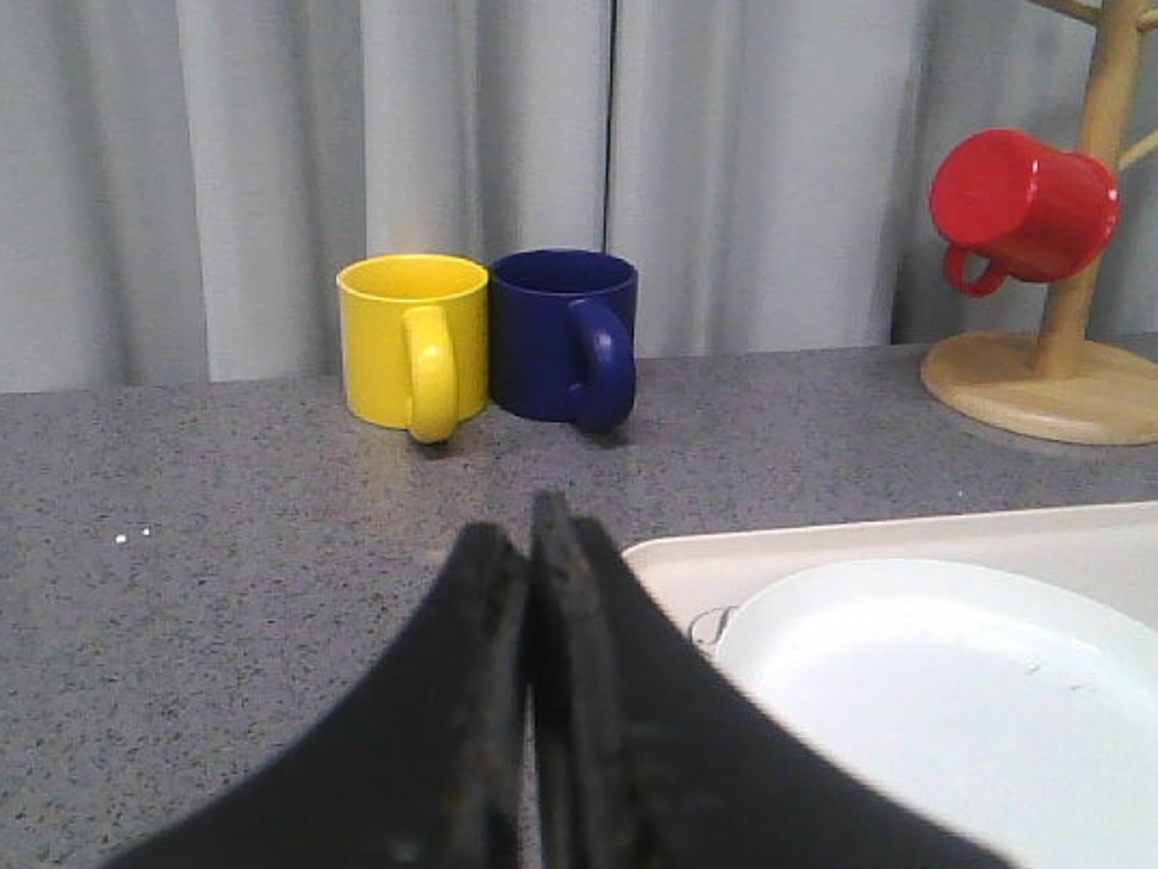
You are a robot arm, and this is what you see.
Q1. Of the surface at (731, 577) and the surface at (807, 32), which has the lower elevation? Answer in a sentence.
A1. The surface at (731, 577) is lower.

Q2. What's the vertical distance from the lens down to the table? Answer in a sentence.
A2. It's 27.0 centimetres up.

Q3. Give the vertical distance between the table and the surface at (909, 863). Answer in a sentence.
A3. It's 22.2 centimetres up.

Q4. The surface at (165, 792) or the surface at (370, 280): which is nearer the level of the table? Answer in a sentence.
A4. The surface at (165, 792) is lower.

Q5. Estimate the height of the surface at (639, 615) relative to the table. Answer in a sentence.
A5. Its height is 21.3 centimetres.

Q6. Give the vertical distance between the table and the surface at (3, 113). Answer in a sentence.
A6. It's 17.2 centimetres up.

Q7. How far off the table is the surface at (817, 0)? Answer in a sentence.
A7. It's 22.8 centimetres up.

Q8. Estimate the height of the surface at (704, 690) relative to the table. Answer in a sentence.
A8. It's 21.7 centimetres up.

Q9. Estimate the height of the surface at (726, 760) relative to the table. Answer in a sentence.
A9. It's 21.9 centimetres up.

